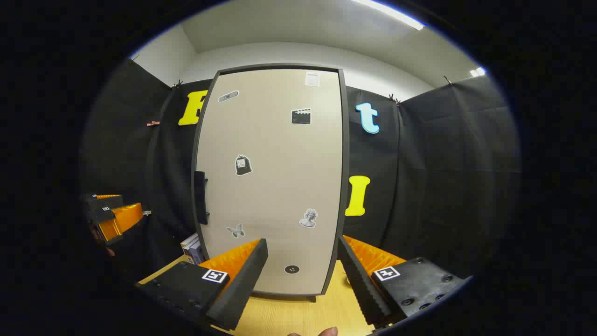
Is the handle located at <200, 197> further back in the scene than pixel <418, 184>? nope
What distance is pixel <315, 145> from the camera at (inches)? That's 13.9 in.
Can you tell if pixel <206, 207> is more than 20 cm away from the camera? yep
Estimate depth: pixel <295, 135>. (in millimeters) Looks like 350 mm.
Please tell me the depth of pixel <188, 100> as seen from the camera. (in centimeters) About 70.4 cm.
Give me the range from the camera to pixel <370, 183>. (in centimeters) Its depth is about 118.6 cm.
